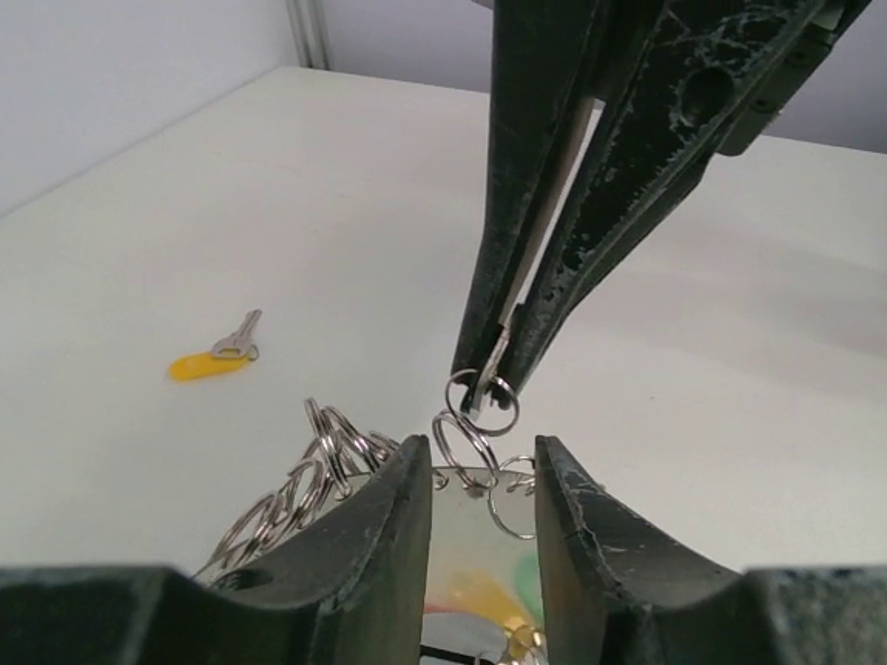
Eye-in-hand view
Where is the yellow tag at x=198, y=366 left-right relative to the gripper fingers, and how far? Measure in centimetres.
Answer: left 17.6 cm
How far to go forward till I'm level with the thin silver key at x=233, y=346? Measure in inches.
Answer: 7.8 in
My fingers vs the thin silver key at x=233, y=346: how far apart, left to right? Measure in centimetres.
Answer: left 15.8 cm
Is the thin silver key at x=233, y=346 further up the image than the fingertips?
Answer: yes
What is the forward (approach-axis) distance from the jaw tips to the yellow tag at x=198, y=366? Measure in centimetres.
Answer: 18.1 cm
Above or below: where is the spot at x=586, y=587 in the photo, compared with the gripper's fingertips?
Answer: below
